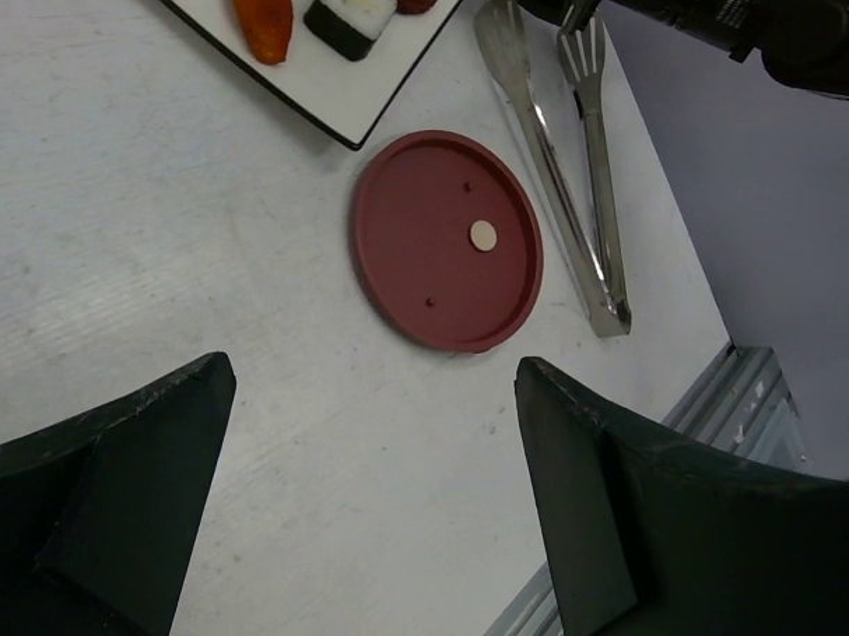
Q1. In this wrist-cam shot, is the square white plate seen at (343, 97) right of the fingers? (Y/N)
A1. N

Q2. How far sideways must you move the gripper to be aligned with the sushi roll?
A2. Left: 1.9 centimetres

Q3. Along the gripper's pointing direction, how far is the fingertip plane from the square white plate?
A3. 20.7 centimetres

Q4. what depth is the sushi roll at
A4. 30.1 centimetres

